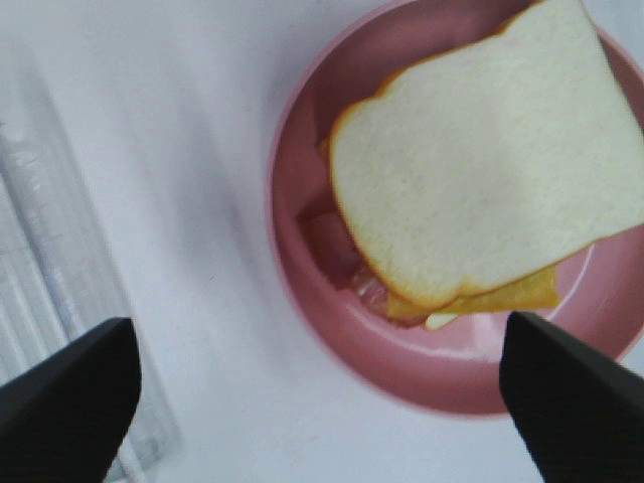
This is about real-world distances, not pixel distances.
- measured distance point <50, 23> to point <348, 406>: 24.2 cm
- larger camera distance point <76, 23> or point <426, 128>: point <76, 23>
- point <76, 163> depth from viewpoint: 24.2 cm
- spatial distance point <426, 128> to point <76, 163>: 16.6 cm
